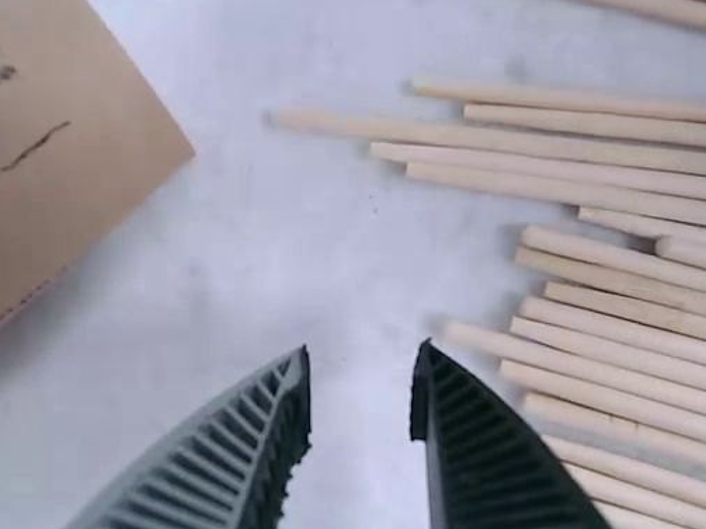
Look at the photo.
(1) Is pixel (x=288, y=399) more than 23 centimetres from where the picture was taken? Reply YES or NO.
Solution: NO
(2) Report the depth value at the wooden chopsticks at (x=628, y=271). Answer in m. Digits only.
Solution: 0.146
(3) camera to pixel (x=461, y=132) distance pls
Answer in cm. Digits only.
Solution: 15.5
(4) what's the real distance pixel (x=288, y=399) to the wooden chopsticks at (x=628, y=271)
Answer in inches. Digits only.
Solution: 3.3
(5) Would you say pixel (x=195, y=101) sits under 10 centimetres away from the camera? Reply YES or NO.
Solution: NO
